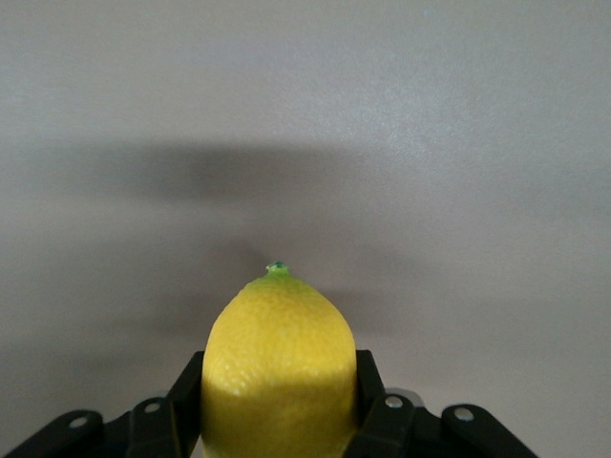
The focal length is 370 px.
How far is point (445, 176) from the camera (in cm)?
19.1
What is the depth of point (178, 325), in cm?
21.5
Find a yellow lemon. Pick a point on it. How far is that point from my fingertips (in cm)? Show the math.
Where the fingertips would meet: at (283, 365), depth ≈ 16.4 cm
Yellow lemon: at (279, 372), depth ≈ 12.0 cm
Ahead = object depth − fingertip depth = 12.0 − 16.4 = -4.4 cm
Right of the fingertips ≈ 0.1 cm
Down from the fingertips ≈ -1.3 cm
Total distance = √(ahead² + right² + down²) = √((-4.4)² + 0.1² + (-1.3)²) = 4.6 cm
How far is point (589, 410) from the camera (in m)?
0.220
